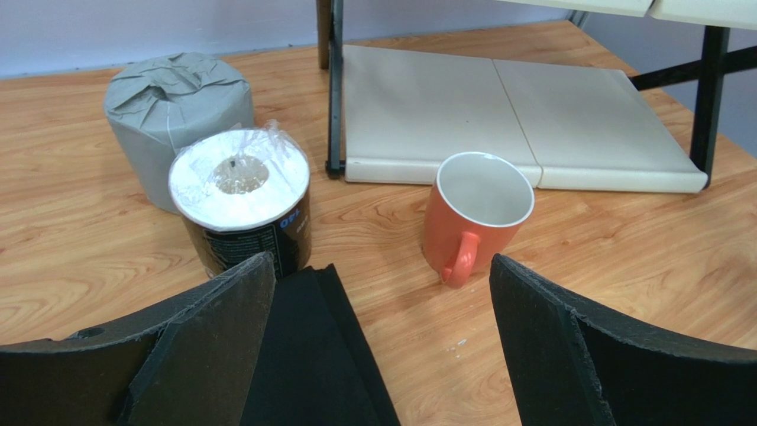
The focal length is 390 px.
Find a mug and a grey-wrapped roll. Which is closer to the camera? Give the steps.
Mug: pixel (479, 207), depth ≈ 35.9 cm
Grey-wrapped roll: pixel (177, 96), depth ≈ 32.2 cm
Compare the depths: 32.2 < 35.9
Closer: grey-wrapped roll
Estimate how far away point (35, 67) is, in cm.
49.0
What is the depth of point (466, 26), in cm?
73.8
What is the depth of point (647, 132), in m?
0.530
